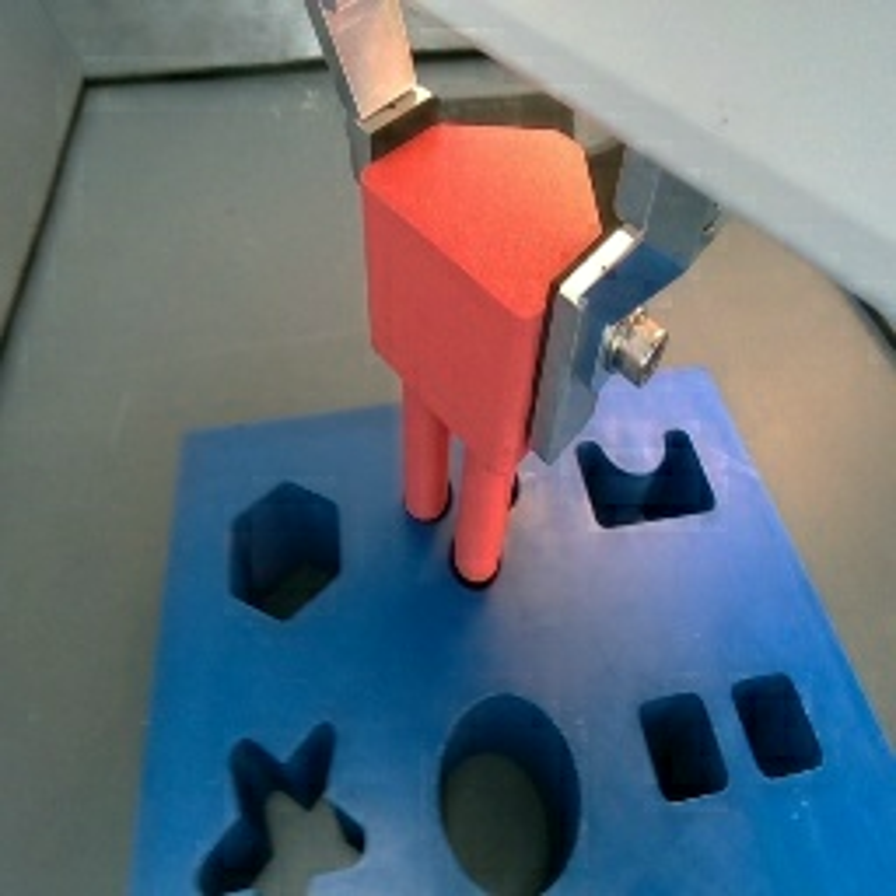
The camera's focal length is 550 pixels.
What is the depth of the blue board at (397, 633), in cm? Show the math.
Physical size ≈ 22.9 cm
Edge pixels: (162, 633), (831, 633)
Apparent size = 831 − 162 = 669 px
Depth = focal length × physical size / apparent size = 550 × 22.9 / 669 = 18.8 cm
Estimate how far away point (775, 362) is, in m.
0.325
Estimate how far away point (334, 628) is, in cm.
18.4
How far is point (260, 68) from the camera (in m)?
0.461
